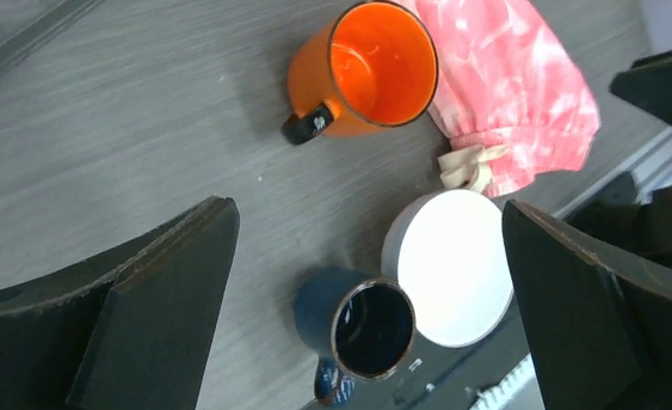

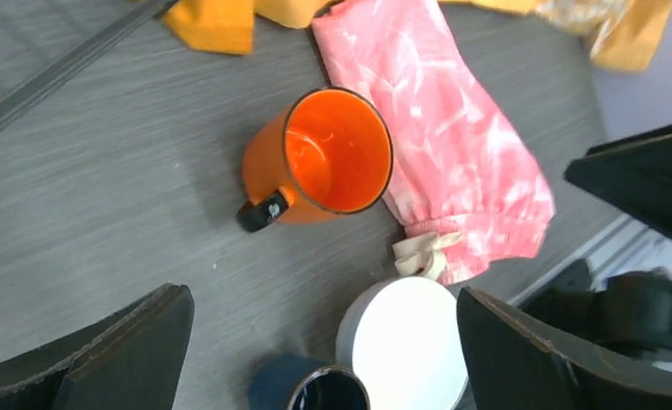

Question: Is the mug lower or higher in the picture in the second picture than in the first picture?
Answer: lower

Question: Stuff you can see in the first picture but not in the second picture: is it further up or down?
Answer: down

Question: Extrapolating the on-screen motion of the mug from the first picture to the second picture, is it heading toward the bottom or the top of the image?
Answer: the bottom

